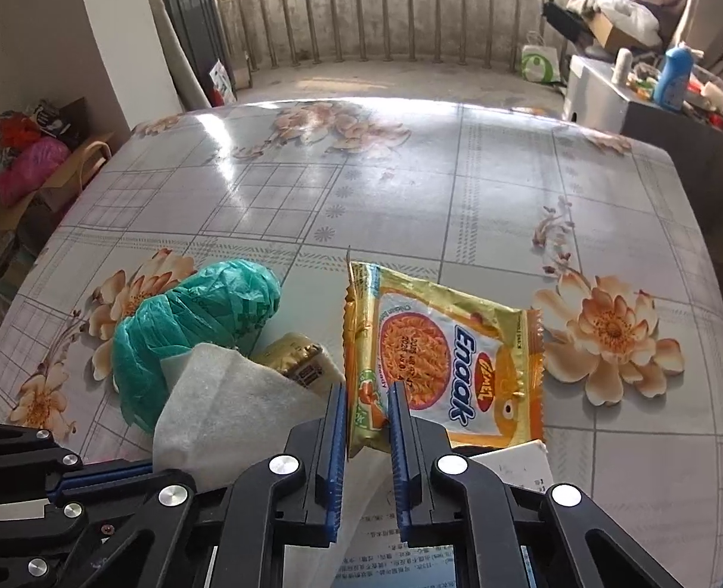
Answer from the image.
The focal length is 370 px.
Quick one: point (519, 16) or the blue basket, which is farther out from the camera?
can't see any blue basket
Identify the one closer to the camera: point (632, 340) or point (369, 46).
point (632, 340)
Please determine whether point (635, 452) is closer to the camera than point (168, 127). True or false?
true
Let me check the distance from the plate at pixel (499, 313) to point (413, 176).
not in view
